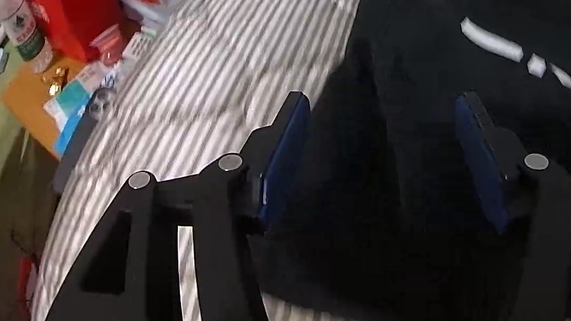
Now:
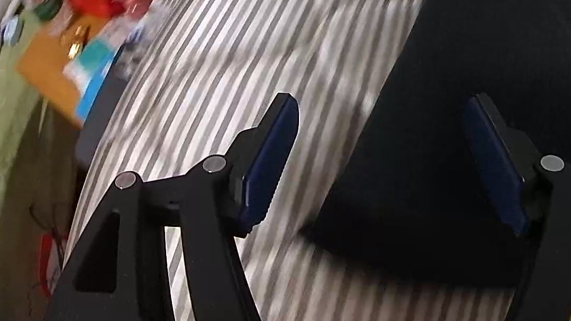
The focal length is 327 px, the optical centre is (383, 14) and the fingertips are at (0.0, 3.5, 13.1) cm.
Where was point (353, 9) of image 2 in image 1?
[278, 76]
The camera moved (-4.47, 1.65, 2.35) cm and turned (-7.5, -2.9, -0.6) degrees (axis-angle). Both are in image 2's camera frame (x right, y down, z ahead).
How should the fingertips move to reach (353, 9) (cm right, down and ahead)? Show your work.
Match in image 1: (278, 76)
Lens distortion: too large to triangulate
Depth by eye ~ 21.0 cm
Right of the camera = (x - centre x) * depth / focal length = (353 - 383) * 21.0 / 327 = -1.9 cm
Down from the camera = (y - centre y) * depth / focal length = (9 - 14) * 21.0 / 327 = -0.3 cm
Offset = (right, down, depth) - fingertips = (-1.9, -0.3, 21.0) - (0.0, 3.5, 13.1) = (-1.9, -3.8, 7.9) cm
Between the fingers? no
